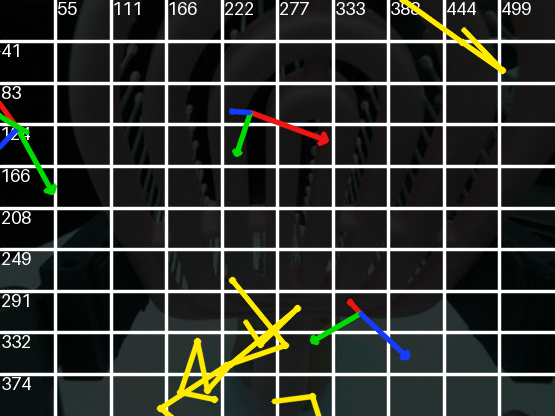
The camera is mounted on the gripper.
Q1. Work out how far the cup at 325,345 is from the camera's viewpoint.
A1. 0.270 m

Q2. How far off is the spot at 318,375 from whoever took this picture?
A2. 0.279 m

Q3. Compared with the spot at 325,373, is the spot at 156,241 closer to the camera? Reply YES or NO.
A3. YES

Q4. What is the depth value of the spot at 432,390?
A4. 0.302 m

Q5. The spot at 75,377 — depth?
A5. 0.073 m

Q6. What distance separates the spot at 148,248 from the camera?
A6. 0.078 m

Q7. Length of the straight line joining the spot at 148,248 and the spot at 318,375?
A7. 0.239 m

